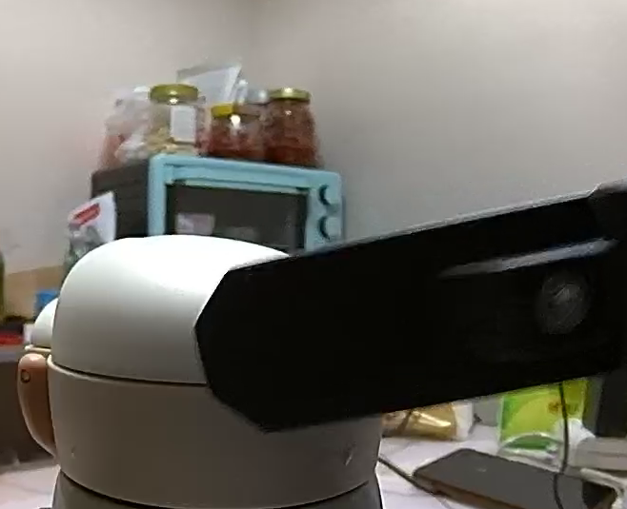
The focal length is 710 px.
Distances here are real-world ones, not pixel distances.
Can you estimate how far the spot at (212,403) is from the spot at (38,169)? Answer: 4.6 feet
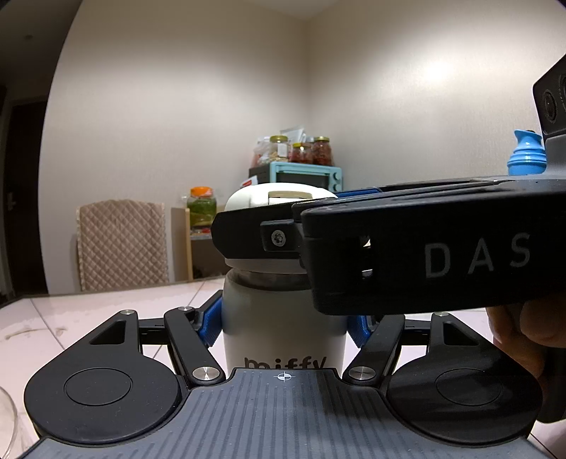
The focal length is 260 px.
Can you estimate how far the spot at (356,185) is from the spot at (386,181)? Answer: 0.6 feet
